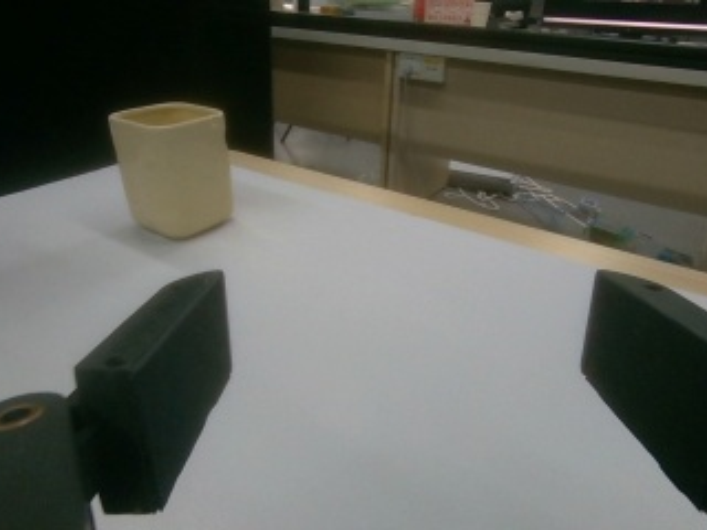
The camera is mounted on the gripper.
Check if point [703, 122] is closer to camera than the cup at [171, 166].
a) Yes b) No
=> b
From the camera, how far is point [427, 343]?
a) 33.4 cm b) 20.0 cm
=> a
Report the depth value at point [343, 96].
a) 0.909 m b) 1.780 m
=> b
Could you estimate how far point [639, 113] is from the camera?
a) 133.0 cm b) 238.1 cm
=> a
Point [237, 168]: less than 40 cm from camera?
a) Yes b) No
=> b
